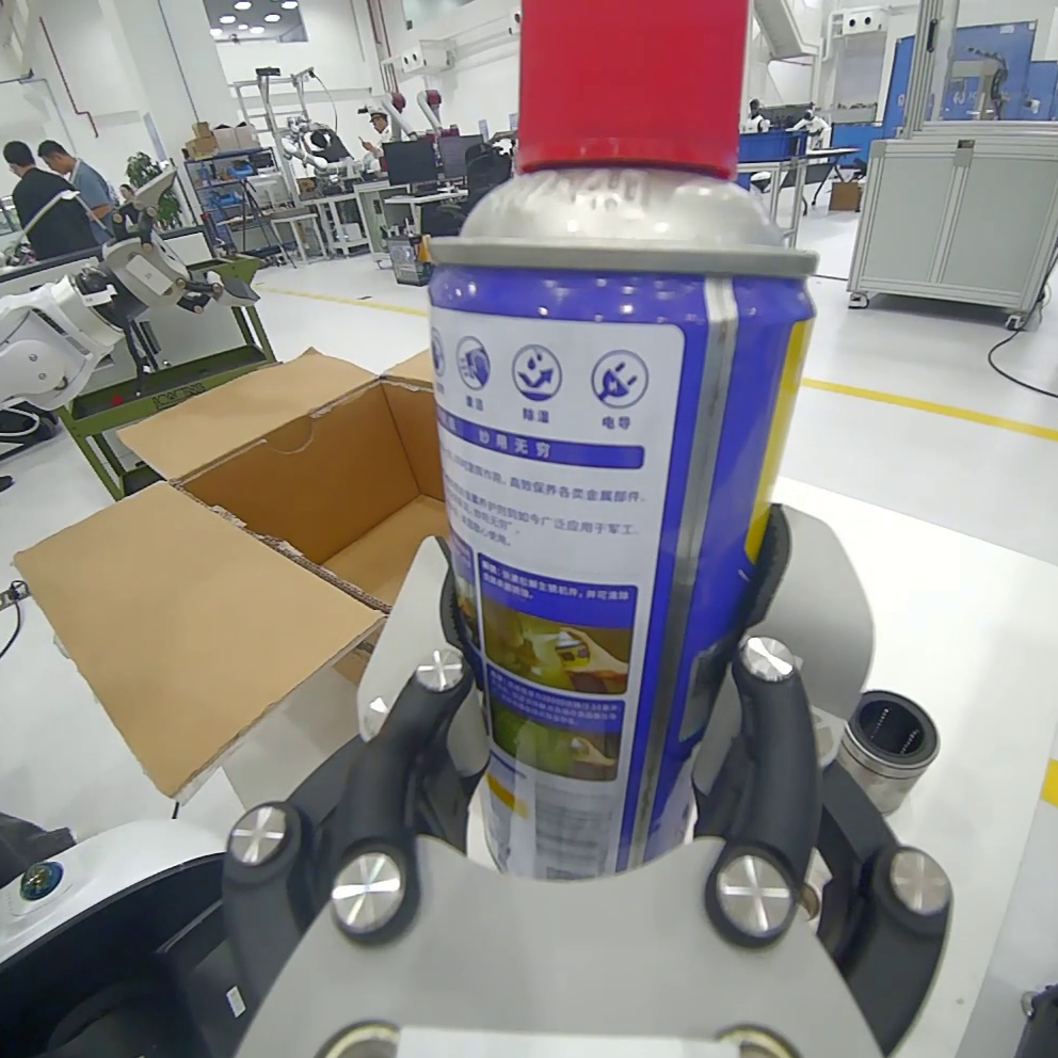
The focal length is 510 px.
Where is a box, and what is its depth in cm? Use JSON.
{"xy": [196, 599], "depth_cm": 29.2}
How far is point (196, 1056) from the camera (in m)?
0.512
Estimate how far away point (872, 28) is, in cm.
369.8
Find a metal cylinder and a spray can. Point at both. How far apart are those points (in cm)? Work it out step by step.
Metal cylinder: at (883, 733), depth: about 30.5 cm
Spray can: at (623, 315), depth: about 6.4 cm
Offset in the image plane: about 23.0 cm
Depth offset = 30.5 - 6.4 = 24.1 cm
Distance = sqrt(offset in the image plane^2 + depth offset^2) = sqrt(23.0^2 + 24.1^2) = 33.3 cm
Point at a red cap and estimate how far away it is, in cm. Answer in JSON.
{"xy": [618, 80], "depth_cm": 6.6}
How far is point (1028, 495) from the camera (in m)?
1.525
